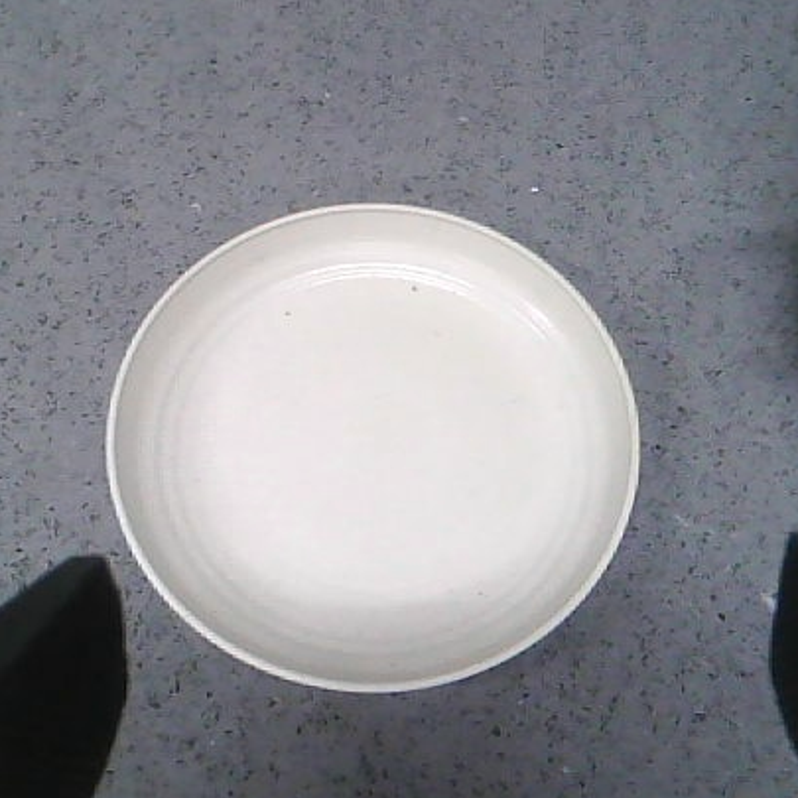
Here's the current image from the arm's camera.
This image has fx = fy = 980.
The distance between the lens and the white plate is 37.7 cm.
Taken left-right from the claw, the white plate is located 2.4 cm to the left.
